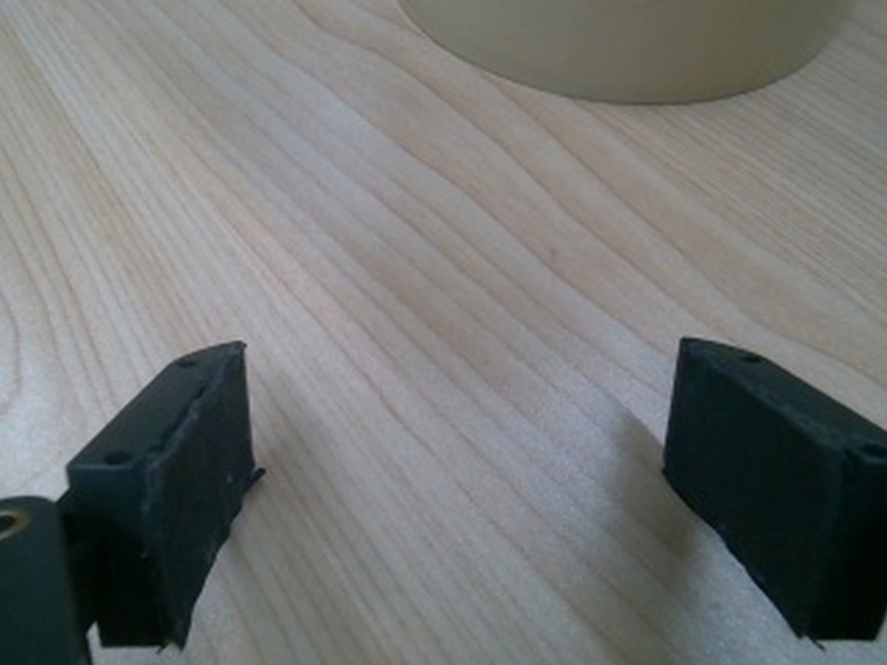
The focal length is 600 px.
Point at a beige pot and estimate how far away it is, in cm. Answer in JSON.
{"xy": [633, 51], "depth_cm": 13.9}
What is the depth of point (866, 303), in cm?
11.9
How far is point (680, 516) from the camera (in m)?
0.099
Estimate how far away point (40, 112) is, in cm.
15.0
